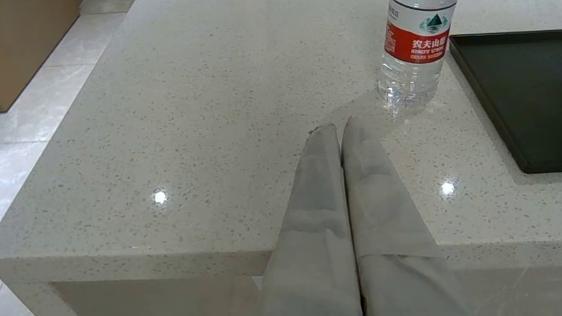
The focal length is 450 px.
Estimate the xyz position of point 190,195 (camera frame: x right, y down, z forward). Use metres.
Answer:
(-0.084, 0.035, 0.404)

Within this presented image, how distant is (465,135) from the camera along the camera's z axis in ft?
1.460

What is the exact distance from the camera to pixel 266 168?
42.6 centimetres

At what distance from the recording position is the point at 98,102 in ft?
1.711

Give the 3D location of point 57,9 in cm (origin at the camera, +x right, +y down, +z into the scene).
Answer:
(-140.2, -92.6, 280.3)

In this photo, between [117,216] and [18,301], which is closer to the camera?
[117,216]

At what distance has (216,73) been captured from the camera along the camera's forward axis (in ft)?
1.826

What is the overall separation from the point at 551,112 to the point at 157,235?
41.5cm

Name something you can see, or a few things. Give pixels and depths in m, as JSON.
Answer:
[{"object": "bottle", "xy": [418, 14], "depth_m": 0.406}]

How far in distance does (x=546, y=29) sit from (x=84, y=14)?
3.149 metres

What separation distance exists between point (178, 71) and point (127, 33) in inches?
5.81

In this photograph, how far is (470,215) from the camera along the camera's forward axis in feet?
1.206

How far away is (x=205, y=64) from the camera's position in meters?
0.578

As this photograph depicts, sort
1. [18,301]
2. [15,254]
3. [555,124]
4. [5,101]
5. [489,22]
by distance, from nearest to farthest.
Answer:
[15,254]
[555,124]
[489,22]
[18,301]
[5,101]

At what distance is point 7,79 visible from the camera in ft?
7.348

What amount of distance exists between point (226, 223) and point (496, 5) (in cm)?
54.5

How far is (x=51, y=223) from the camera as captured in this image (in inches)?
15.62

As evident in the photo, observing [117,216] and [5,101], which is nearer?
[117,216]
